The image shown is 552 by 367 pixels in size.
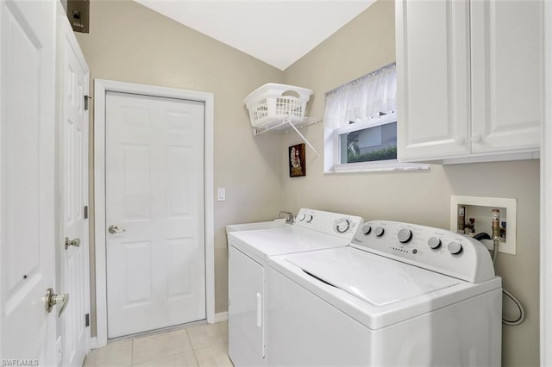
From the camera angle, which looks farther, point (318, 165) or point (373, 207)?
point (318, 165)

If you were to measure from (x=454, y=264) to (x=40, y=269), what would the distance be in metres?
1.40

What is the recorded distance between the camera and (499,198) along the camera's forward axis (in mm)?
1144

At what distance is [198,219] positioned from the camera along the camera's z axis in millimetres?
2504

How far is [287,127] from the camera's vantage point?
103 inches

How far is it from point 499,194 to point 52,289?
1655mm

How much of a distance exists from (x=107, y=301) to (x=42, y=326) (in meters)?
1.67

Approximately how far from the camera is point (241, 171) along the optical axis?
8.61ft

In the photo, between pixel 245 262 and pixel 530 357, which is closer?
pixel 530 357

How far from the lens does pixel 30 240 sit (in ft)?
2.34

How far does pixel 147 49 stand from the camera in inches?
89.0

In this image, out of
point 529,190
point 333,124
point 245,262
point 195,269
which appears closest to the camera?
point 529,190

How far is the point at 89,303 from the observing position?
6.94ft

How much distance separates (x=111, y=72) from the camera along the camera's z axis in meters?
2.15

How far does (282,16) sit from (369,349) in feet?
6.85

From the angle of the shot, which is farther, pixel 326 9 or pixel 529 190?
pixel 326 9

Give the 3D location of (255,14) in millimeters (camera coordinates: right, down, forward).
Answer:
(-149, -1246, 2053)

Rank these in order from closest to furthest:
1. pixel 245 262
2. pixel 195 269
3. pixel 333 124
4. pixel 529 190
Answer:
1. pixel 529 190
2. pixel 245 262
3. pixel 333 124
4. pixel 195 269

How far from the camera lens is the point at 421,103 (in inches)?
44.1

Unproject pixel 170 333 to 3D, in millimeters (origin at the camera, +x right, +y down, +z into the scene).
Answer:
(-890, 1267, 2352)

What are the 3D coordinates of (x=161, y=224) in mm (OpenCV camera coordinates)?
(-969, 347, 2367)

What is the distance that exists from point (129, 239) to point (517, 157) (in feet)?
8.13

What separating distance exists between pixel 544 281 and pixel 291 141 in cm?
227
